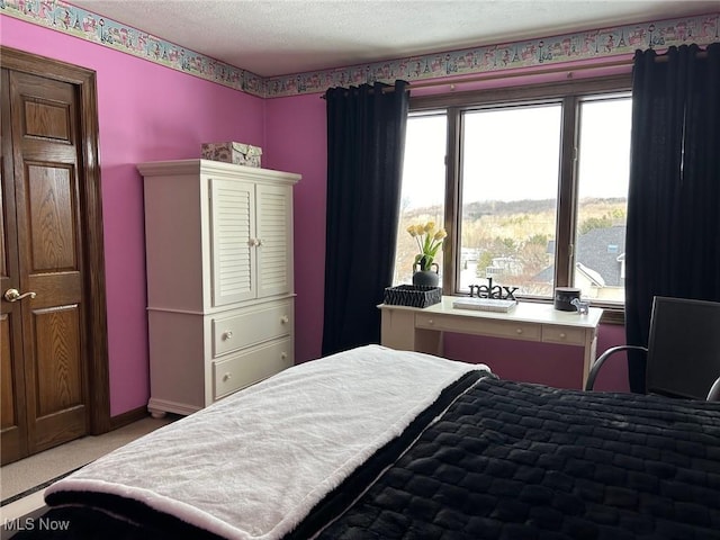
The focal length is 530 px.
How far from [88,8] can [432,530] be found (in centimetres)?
319

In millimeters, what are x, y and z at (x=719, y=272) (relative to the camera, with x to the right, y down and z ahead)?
(1943, 15, 2846)

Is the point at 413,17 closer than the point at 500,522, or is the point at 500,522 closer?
the point at 500,522

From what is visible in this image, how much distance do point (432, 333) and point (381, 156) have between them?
1290 millimetres

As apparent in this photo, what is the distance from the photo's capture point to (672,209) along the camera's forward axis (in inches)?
116

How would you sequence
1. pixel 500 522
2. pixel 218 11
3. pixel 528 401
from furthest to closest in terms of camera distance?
pixel 218 11 → pixel 528 401 → pixel 500 522

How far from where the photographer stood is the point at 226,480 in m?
1.11

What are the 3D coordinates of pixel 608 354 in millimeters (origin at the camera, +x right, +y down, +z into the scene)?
(1166, 399, 2475)

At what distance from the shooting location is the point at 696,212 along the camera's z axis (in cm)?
289

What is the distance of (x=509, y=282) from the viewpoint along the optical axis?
3648mm

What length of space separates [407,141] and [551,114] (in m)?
1.01

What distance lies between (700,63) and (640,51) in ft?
1.01

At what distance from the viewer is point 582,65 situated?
3.11 m

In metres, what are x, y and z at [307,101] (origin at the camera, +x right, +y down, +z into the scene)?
(-0.41, -1.32, 4.13)

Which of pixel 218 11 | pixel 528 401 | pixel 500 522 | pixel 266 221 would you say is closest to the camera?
pixel 500 522

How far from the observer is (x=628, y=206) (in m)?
3.07

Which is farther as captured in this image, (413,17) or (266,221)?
(266,221)

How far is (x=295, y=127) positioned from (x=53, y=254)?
2.05 m

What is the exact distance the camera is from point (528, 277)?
11.8 feet

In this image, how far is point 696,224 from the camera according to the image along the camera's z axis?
9.51ft

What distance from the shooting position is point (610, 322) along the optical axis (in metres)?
3.26

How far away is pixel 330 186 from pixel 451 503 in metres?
3.10
